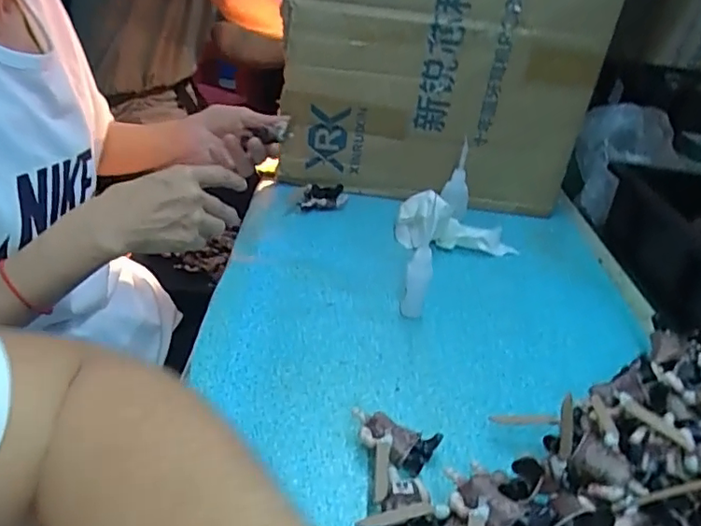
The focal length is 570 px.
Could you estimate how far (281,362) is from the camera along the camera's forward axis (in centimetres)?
46.0

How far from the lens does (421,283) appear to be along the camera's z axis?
53.2 centimetres

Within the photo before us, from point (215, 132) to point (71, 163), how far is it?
16.6cm

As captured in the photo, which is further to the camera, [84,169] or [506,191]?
[506,191]

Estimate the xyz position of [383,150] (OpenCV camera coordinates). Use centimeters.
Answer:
(4.0, -13.9, 71.6)

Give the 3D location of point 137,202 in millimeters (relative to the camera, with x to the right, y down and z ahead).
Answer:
(-169, -48, 447)

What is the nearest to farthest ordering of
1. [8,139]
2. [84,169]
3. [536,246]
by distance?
[8,139] < [84,169] < [536,246]

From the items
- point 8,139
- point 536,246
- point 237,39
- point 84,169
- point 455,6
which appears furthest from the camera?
point 237,39

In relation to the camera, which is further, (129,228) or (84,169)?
(84,169)

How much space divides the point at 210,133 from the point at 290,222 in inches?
5.33

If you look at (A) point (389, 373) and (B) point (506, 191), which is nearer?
(A) point (389, 373)

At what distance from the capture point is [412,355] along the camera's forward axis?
485 millimetres

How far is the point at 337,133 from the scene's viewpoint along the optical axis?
0.705 meters

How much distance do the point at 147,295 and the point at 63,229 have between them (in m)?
0.246

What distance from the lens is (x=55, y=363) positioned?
0.256 meters

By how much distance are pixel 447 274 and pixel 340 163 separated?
0.699 feet

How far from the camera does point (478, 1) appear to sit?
611 mm

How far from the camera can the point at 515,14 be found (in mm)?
616

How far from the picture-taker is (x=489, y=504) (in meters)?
0.318

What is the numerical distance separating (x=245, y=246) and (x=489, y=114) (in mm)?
323

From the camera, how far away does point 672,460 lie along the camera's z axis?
369 millimetres

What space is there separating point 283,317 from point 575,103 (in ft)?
1.345

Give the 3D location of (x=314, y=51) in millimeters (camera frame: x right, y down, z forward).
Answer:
(-42, -240, 652)
